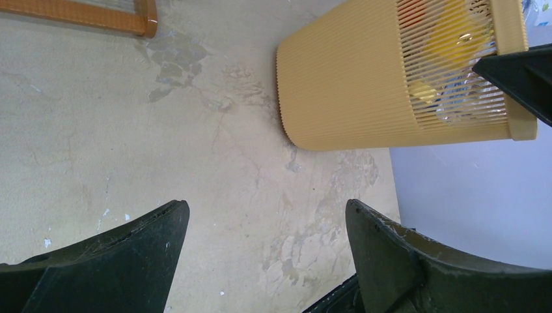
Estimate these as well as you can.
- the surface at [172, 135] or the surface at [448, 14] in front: The surface at [448, 14].
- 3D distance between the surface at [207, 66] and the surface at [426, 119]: 11.8 inches.
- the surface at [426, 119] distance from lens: 13.1 inches.
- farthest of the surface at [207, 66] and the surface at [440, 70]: The surface at [207, 66].
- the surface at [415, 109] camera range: 13.1 inches.
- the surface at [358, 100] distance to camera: 14.5 inches.
